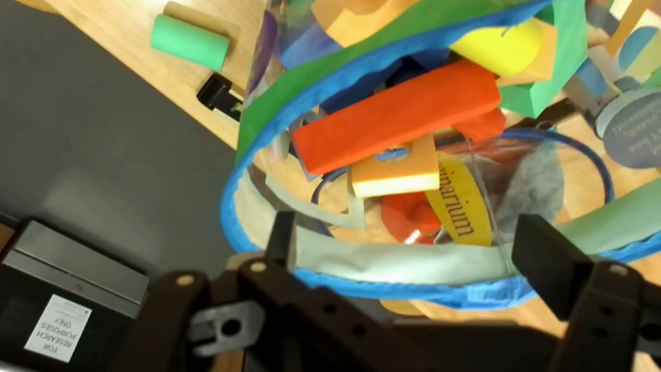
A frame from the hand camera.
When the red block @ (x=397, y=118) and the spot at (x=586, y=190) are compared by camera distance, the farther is the spot at (x=586, y=190).
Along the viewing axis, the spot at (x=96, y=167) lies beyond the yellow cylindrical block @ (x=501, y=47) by 157.0 cm.
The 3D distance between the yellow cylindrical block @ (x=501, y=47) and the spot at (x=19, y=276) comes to 228.8 cm.
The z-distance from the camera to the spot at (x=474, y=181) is 41.7 cm.
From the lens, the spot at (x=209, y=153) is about 179.5 cm away.
